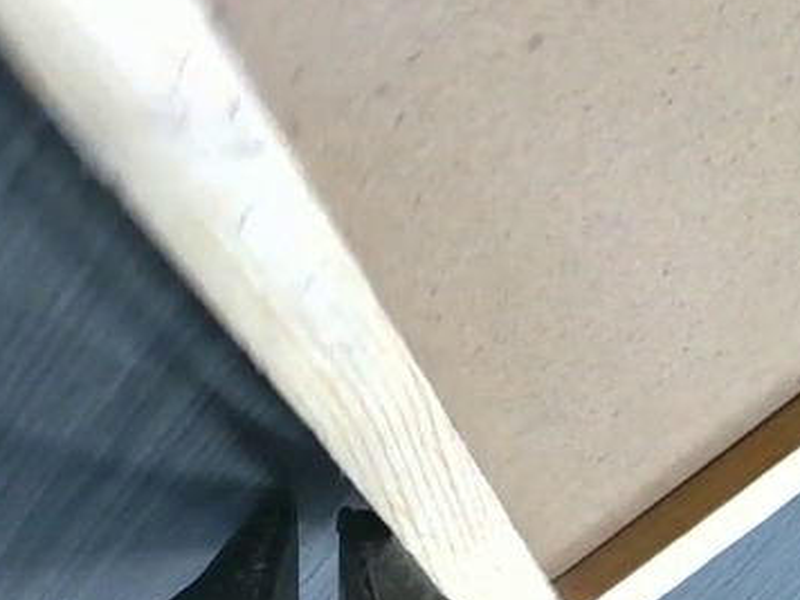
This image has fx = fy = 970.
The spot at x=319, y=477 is 0.0 centimetres above the table.
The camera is 9.7 centimetres above the table.
